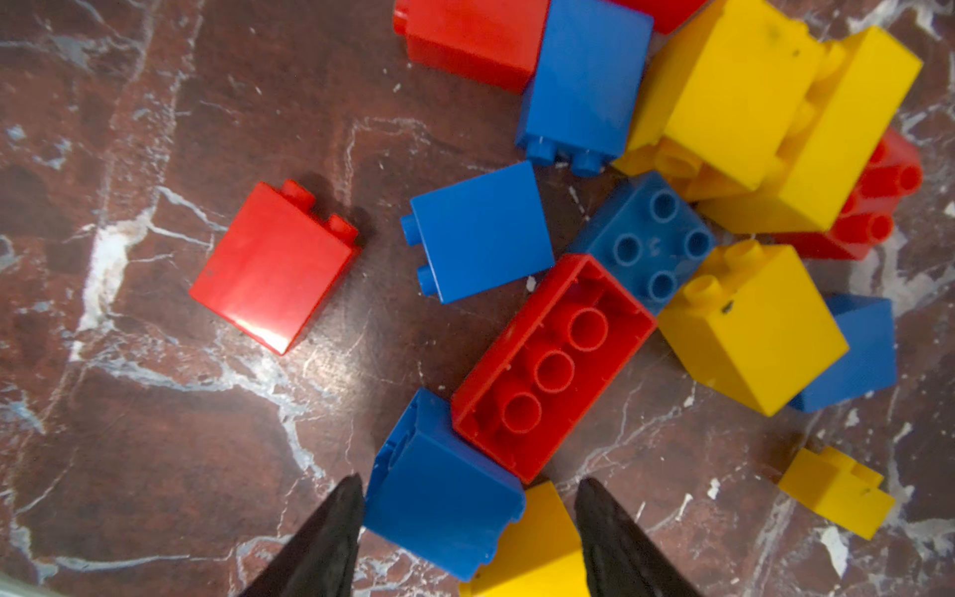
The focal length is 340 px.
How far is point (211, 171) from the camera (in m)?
0.11
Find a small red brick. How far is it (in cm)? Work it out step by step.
Position in the image: (274, 265)
Edge pixels: (234, 326), (312, 212)
Size in pixels = sqrt((312 - 234)^2 + (326 - 212)^2) = 138 px
Physical size ≈ 4.0 cm
Distance from the camera = focal length * physical size / size in pixels = 340 * 4.0 / 138 = 9.9 cm
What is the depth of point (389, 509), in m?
0.09
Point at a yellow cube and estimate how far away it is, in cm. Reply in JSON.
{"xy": [538, 547], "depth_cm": 11.1}
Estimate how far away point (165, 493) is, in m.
0.12
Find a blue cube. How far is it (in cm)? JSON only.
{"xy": [444, 511], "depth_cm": 9.4}
